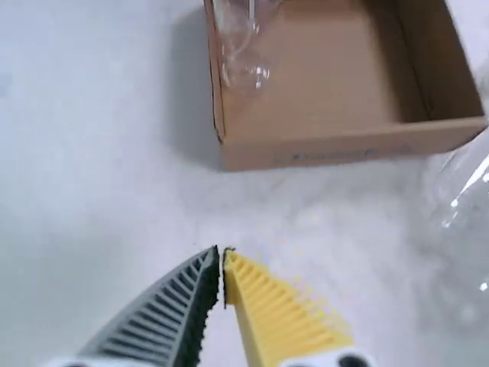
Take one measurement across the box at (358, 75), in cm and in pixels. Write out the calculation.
True size: about 18.6 cm
Edge pixels: (212, 86), (469, 67)
Apparent size = sqrt((469 - 212)^2 + (86 - 67)^2) = 258 px
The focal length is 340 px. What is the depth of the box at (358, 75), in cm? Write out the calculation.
Distance from the camera = focal length * true size / apparent size = 340 * 18.6 / 258 = 24.5 cm
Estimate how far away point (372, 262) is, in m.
0.257
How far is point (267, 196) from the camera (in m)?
0.272
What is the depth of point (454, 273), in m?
0.253
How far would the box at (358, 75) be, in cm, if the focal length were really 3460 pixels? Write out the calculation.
Distance from the camera = focal length * true size / apparent size = 3460 * 18.6 / 258 = 249.4 cm
